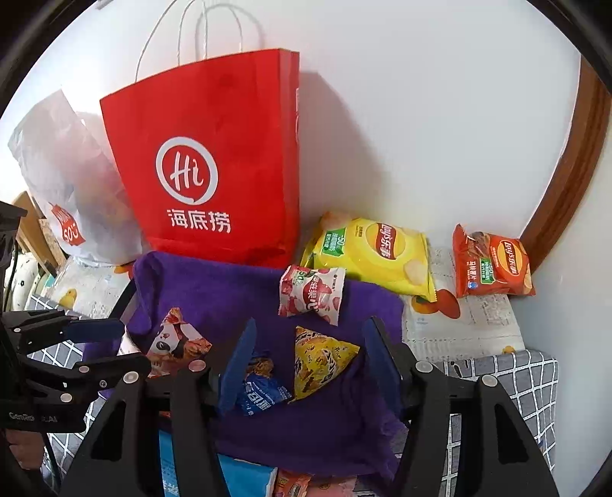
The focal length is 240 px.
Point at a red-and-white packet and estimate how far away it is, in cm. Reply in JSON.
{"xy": [312, 294], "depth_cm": 26.0}
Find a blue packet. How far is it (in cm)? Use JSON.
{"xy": [260, 390], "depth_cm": 19.4}
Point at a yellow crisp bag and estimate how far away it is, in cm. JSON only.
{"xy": [371, 252], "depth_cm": 30.3}
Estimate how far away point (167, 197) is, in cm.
24.1
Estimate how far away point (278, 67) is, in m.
0.134
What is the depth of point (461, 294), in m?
0.303
